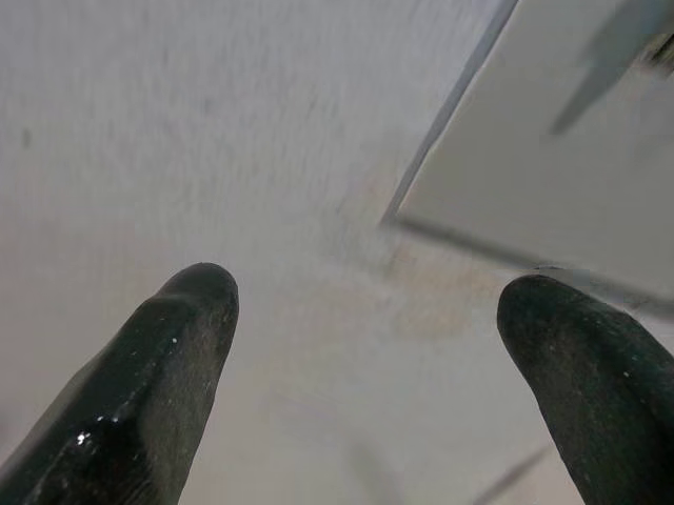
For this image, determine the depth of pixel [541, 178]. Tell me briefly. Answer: The depth is 15.2 cm.
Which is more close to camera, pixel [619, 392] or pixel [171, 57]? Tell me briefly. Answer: It looks like pixel [619, 392] is nearer.
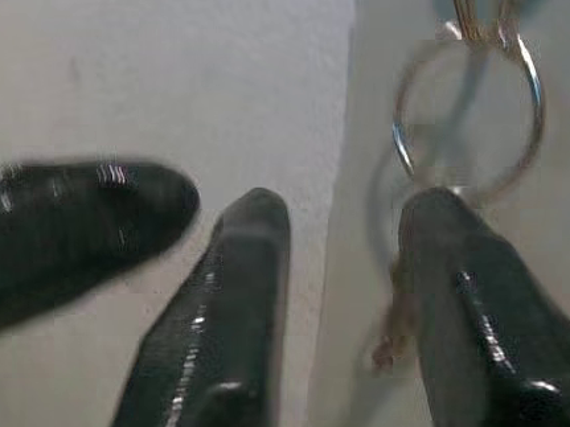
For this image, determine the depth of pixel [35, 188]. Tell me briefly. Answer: The depth is 8.8 cm.
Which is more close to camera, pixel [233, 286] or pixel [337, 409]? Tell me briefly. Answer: It looks like pixel [233, 286] is nearer.
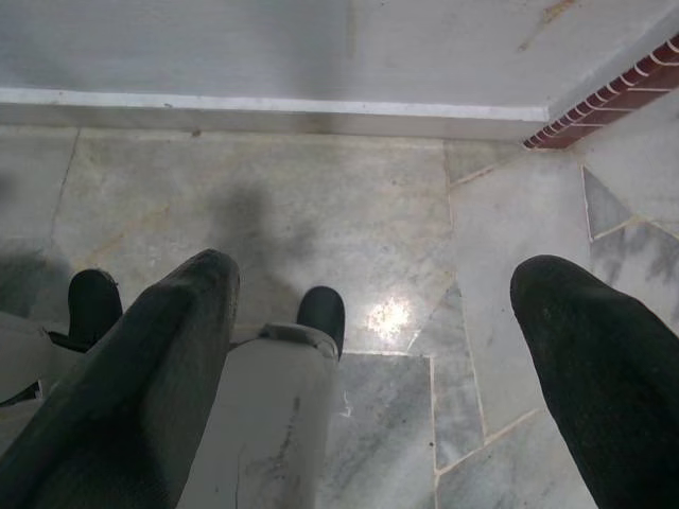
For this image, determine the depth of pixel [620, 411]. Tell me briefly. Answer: The depth is 6.6 cm.
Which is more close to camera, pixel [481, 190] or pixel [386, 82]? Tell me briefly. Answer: It looks like pixel [386, 82] is nearer.
